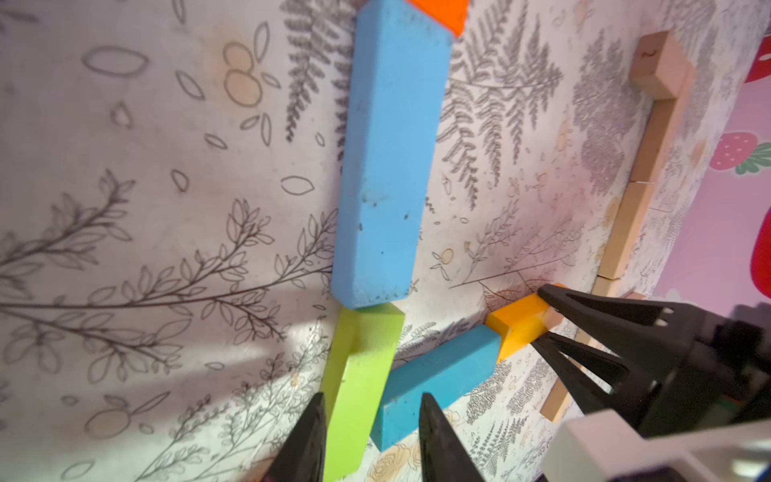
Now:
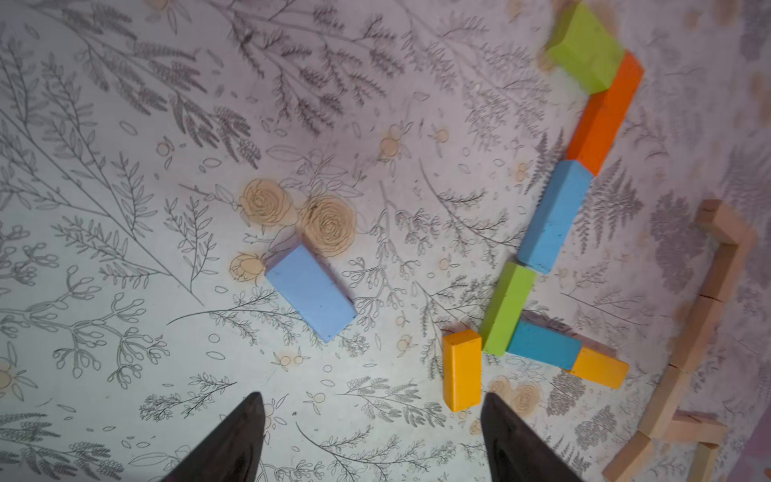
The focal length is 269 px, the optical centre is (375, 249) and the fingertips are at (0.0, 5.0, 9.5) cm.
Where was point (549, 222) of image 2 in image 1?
[369, 200]
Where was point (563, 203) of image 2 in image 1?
[396, 135]
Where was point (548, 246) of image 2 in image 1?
[384, 254]
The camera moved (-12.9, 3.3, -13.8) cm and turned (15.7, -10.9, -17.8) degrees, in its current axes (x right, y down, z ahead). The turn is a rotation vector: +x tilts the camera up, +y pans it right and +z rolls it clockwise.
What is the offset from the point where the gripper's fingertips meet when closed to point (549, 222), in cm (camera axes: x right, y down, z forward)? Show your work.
Same point in image 1: (369, 200)
Lens distortion: small
Without the rotation = (369, 200) rotated by (-15.7, 10.9, 17.8) degrees = (424, 282)
Disparity in x = 424 − 549 = -125 px
Pixels from centre = 424 − 375 = 49 px
Depth = (focal length × move right − pixels from centre × move ahead) ÷ disparity = (269 × (-12.9) − 49 × (-13.8)) ÷ (-125) = (-3470.1 − (-676.2)) ÷ (-125) = -2793.9 ÷ (-125) = 22.4 cm
Right of the camera ≈ 14.6 cm
Down from the camera ≈ -2.1 cm
Offset = (right, down, depth) − fingertips = (14.6, -2.1, 22.4) − (0.0, 5.0, 9.5) = (14.6, -7.1, 12.9) cm
Between the fingers? no
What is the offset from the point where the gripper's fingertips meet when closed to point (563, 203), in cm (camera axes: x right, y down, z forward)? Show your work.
Same point in image 1: (396, 135)
Lens distortion: small
Without the rotation = (396, 135) rotated by (-15.7, 10.9, 17.8) degrees = (467, 230)
Disparity in x = 467 − 563 = -96 px
Pixels from centre = 467 − 375 = 92 px
Depth = (focal length × move right − pixels from centre × move ahead) ÷ disparity = (269 × (-12.9) − 92 × (-13.8)) ÷ (-96) = (-3470.1 − (-1269.6)) ÷ (-96) = -2200.5 ÷ (-96) = 22.9 cm
Right of the camera ≈ 16.1 cm
Down from the camera ≈ -3.7 cm
Offset = (right, down, depth) − fingertips = (16.1, -3.7, 22.9) − (0.0, 5.0, 9.5) = (16.1, -8.7, 13.4) cm
Between the fingers? no
